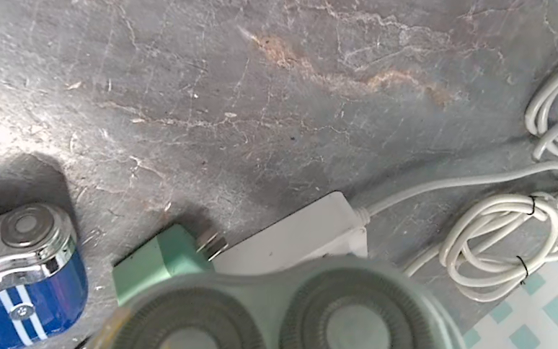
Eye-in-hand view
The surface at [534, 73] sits 35.4 cm from the camera.
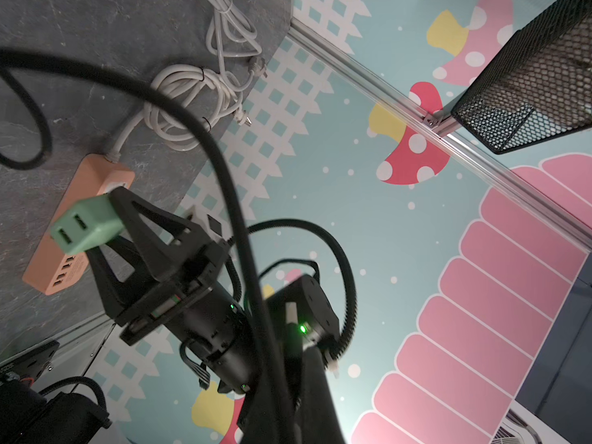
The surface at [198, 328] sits 23.7 cm from the camera.
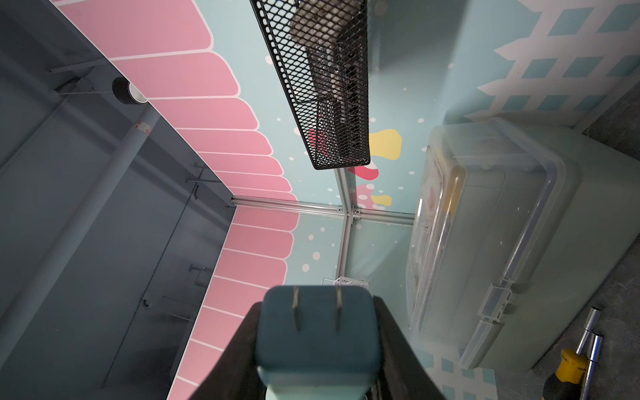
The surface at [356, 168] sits 66.1 cm from the camera.
